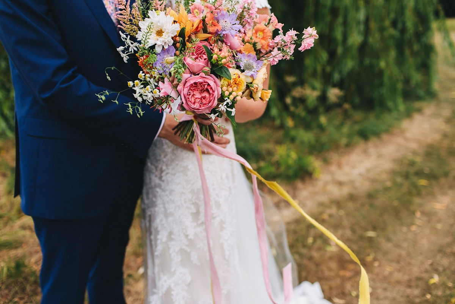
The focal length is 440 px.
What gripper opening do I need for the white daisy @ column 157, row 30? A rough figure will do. 3 in
